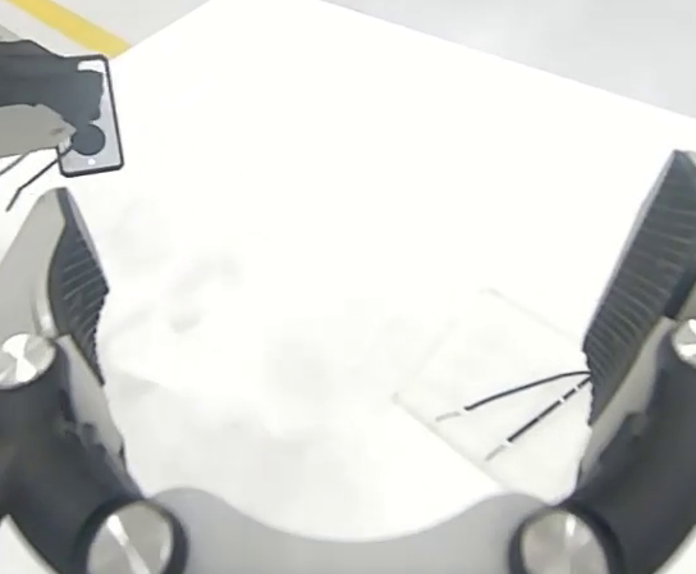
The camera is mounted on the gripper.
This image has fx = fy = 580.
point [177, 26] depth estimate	60 centimeters
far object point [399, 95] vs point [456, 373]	point [399, 95]
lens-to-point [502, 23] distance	160 centimeters
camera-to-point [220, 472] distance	33 centimeters
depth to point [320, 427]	34 centimeters
